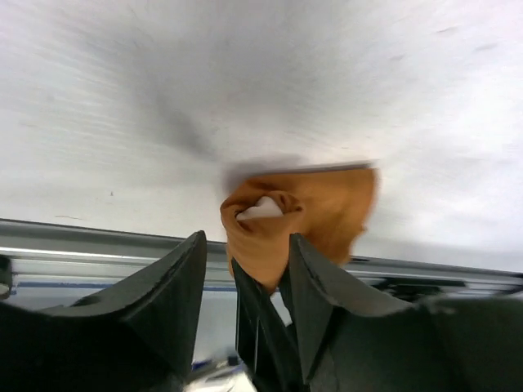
tool tip to the brown cloth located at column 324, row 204:
0.079 m
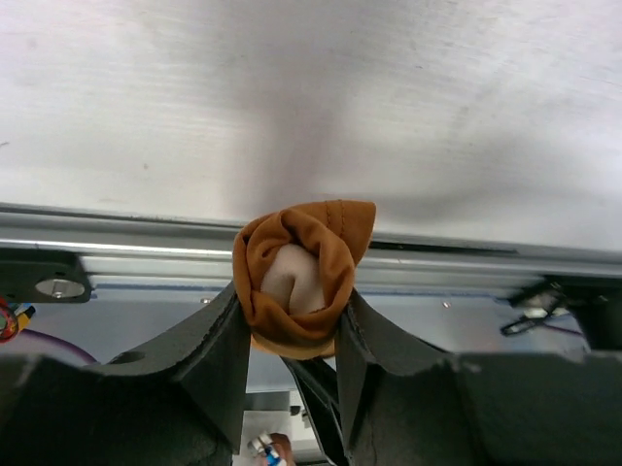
tool tip to the brown cloth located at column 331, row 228:
0.027 m
